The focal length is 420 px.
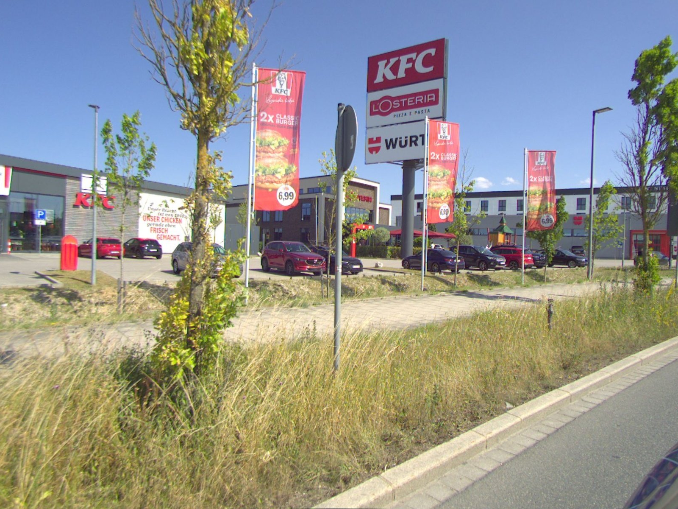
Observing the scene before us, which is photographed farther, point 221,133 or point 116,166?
point 116,166

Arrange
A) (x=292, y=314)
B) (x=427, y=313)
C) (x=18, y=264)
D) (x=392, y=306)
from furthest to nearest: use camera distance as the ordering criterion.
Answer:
(x=18, y=264) → (x=392, y=306) → (x=427, y=313) → (x=292, y=314)

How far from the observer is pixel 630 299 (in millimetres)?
9018

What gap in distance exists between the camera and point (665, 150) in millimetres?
10469

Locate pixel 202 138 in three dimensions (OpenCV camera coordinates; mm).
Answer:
(-1041, -855, 3204)

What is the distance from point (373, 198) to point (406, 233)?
16.6 metres

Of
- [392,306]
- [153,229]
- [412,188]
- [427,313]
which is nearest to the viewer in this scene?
[427,313]

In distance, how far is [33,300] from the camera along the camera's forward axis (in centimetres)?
1229

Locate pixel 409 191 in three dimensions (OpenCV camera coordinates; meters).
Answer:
(6.91, -5.93, 41.12)

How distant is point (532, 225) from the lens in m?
21.1

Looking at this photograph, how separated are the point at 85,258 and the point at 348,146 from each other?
28746mm

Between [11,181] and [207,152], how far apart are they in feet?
109

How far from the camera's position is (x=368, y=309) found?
910cm

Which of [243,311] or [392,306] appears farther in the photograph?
[392,306]

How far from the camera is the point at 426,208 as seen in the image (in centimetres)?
1661

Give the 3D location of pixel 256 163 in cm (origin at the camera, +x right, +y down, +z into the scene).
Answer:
(-240, -255, 1220)

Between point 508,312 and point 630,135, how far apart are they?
21.0ft

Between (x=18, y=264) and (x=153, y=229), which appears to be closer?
(x=18, y=264)

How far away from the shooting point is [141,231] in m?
35.5

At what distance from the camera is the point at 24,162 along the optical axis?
28718 mm

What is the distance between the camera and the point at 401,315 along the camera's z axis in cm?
855

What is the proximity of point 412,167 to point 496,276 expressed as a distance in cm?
1789

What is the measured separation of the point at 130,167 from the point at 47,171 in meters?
24.3
